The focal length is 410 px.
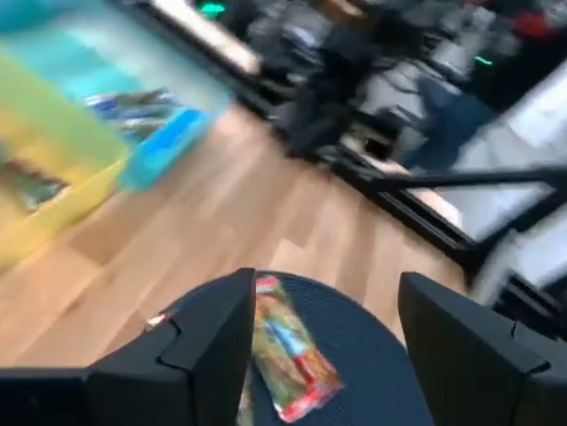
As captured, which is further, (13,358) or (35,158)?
(35,158)

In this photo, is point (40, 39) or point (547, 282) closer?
point (40, 39)

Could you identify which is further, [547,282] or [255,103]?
[547,282]

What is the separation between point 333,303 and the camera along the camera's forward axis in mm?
483

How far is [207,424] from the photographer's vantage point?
6.7 cm

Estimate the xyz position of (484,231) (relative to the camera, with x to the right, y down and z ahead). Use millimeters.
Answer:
(342, 32, 674)

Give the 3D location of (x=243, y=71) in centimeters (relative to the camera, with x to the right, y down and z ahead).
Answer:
(-6.6, -23.8, 68.9)

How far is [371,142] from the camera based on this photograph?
1.562 ft

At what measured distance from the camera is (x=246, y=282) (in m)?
0.097

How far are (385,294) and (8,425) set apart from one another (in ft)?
1.785

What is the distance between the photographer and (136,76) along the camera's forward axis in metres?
0.555

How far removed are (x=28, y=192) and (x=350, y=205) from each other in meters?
0.434

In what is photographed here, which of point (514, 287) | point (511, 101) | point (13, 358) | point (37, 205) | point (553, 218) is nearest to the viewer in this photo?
point (13, 358)

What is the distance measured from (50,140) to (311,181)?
0.351 m

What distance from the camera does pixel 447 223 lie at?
2.402 ft

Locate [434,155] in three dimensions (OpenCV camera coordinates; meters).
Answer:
(0.803, -0.306, 2.127)

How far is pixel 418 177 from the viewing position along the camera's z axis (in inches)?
25.47

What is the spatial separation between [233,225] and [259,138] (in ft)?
0.635

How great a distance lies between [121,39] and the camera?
1.914 feet

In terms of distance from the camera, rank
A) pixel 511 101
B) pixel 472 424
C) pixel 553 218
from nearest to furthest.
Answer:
pixel 472 424 < pixel 553 218 < pixel 511 101

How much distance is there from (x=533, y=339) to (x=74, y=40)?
61.6 cm

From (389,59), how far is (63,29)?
417mm

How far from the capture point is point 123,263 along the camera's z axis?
0.381 metres
